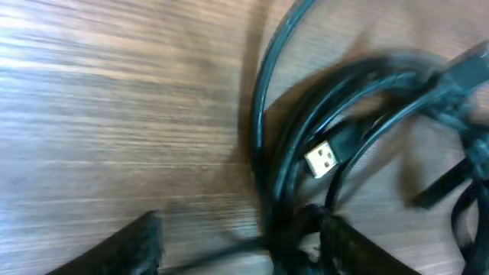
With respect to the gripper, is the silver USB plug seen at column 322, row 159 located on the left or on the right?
Easy: right.

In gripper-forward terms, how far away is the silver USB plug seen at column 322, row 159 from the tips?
About 27 millimeters along the axis.

